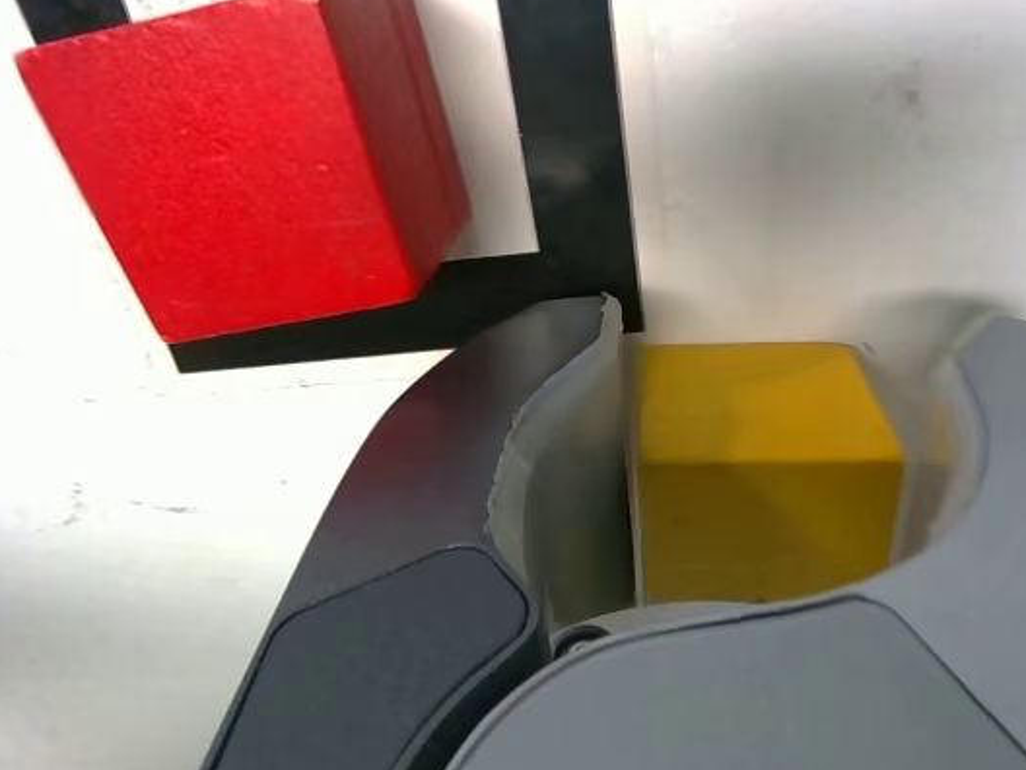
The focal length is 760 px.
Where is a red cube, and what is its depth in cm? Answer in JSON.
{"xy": [255, 144], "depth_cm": 9.4}
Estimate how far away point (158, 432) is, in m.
0.165
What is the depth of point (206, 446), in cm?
16.6
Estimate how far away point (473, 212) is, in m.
0.138
